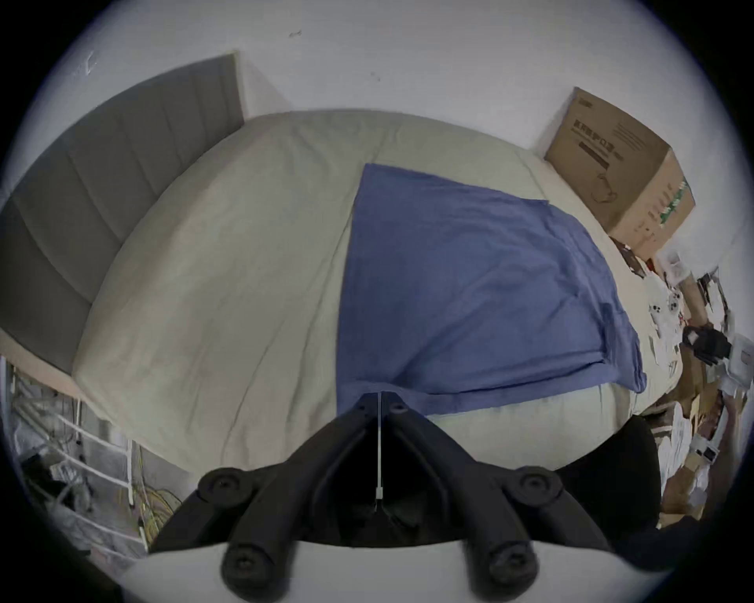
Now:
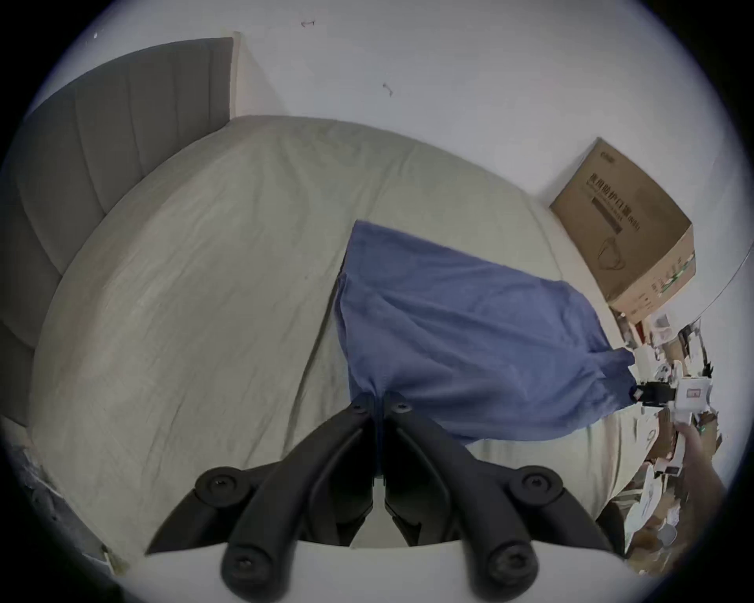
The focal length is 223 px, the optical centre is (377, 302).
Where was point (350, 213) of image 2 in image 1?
[359, 167]
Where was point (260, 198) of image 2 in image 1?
[293, 165]
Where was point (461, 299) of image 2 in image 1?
[446, 208]
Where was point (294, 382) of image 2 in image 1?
[332, 252]
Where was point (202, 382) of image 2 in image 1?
[267, 262]
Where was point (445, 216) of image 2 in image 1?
[433, 163]
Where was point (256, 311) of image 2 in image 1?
[303, 221]
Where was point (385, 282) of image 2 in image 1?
[388, 199]
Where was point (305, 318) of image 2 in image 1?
[336, 221]
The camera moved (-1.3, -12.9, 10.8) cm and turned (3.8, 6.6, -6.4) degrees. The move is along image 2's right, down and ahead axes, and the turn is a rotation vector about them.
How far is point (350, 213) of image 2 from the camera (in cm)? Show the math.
In image 1: (359, 167)
Lens distortion: too large to triangulate
Estimated depth ≈ 32.6 cm
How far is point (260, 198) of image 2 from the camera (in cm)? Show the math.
In image 1: (293, 165)
Lens distortion: too large to triangulate
Estimated depth ≈ 30.0 cm
